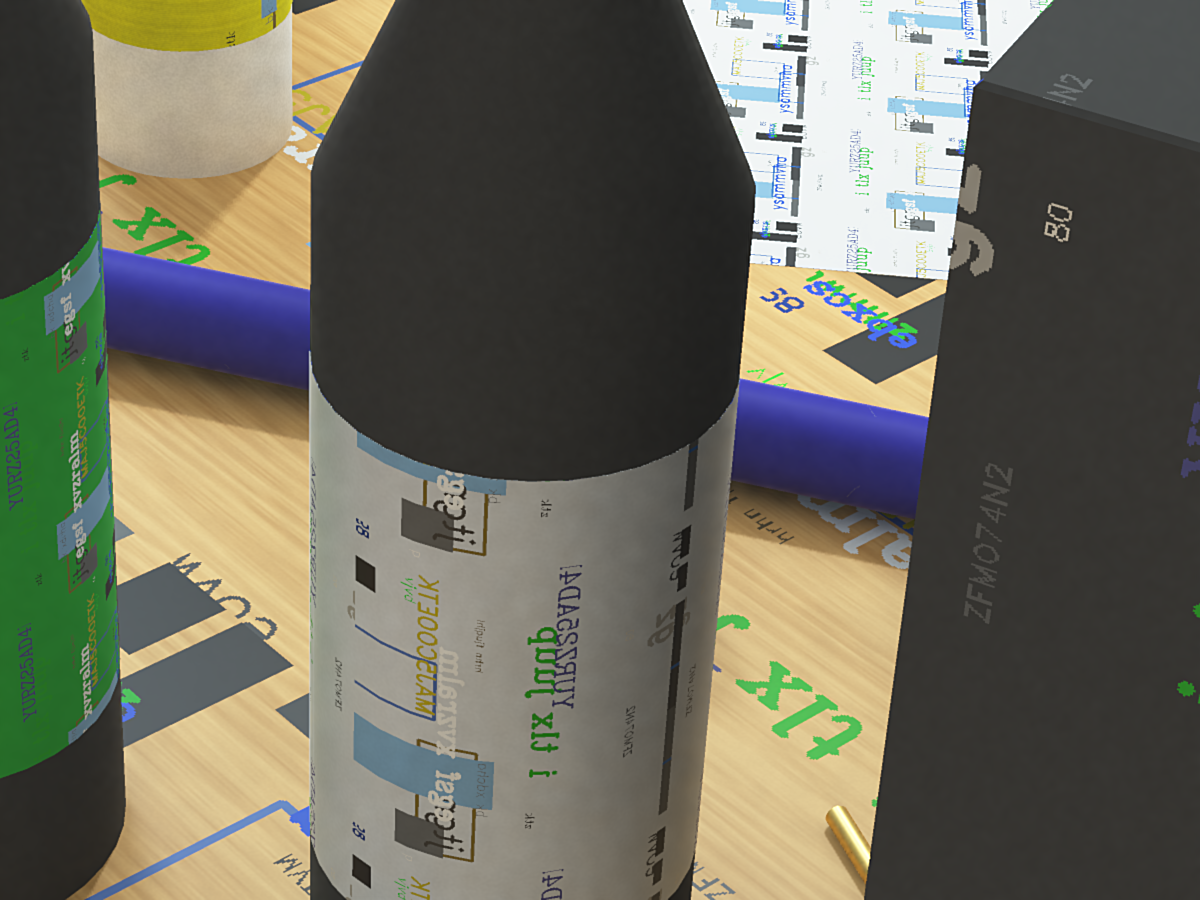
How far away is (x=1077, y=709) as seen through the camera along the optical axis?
44.1 cm

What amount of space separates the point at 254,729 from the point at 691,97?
9.43 inches

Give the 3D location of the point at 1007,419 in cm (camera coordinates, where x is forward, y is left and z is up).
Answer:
(42.2, -5.3, 0.4)

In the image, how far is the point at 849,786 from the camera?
2.345 ft

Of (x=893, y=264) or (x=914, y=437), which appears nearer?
(x=914, y=437)

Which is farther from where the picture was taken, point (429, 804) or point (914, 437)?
point (914, 437)

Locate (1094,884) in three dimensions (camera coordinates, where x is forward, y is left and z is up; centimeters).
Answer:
(45.5, -6.9, -6.1)

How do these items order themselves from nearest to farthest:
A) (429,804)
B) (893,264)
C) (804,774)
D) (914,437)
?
(429,804), (804,774), (914,437), (893,264)

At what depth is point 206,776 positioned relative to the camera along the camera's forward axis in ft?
2.318

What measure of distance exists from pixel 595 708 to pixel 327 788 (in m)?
0.063

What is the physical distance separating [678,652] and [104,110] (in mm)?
378

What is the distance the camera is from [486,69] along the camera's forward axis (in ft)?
1.702

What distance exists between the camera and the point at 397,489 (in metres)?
0.555

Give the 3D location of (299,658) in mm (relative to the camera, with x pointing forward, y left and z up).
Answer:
(741, 68, -47)

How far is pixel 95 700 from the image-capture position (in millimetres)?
656

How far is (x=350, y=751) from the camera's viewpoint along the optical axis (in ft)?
1.961

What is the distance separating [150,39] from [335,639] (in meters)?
0.339

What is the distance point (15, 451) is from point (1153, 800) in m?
0.248

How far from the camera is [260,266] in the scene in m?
0.874

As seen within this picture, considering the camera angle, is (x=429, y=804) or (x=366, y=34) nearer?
(x=429, y=804)

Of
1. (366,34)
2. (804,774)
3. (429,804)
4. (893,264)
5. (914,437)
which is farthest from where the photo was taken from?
(366,34)

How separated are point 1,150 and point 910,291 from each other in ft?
1.203

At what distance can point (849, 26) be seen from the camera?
1.003m
